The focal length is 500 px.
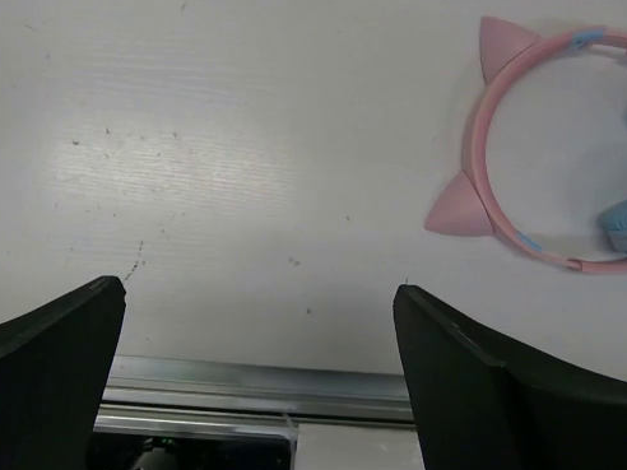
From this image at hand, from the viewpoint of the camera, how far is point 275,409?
0.392 m

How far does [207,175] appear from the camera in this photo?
1.238 feet

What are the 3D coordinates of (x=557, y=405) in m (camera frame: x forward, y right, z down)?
(0.064, 0.030, 0.021)

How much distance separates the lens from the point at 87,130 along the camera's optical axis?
1.202 ft

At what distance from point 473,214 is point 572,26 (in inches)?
6.54

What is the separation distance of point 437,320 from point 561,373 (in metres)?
0.032

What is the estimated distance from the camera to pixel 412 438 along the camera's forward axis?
0.395m

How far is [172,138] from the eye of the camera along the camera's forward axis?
0.374m

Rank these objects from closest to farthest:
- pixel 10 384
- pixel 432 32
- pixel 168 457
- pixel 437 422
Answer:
pixel 10 384
pixel 437 422
pixel 168 457
pixel 432 32

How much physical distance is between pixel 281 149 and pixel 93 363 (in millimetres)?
279

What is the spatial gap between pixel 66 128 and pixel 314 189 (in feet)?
0.634

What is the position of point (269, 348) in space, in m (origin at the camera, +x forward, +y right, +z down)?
(0.388, -0.035, 0.088)

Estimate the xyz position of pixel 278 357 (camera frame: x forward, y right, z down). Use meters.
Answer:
(0.389, -0.028, 0.095)

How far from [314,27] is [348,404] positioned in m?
0.294

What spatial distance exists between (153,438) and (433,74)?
35.3 centimetres

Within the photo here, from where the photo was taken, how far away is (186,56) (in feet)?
1.221

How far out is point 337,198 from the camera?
1.275 feet

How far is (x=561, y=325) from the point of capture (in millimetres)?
411

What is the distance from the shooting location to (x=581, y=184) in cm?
40.8

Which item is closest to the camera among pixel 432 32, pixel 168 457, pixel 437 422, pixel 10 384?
pixel 10 384

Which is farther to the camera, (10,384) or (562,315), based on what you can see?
(562,315)

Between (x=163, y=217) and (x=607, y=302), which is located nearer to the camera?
(x=163, y=217)

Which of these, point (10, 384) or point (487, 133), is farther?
point (487, 133)
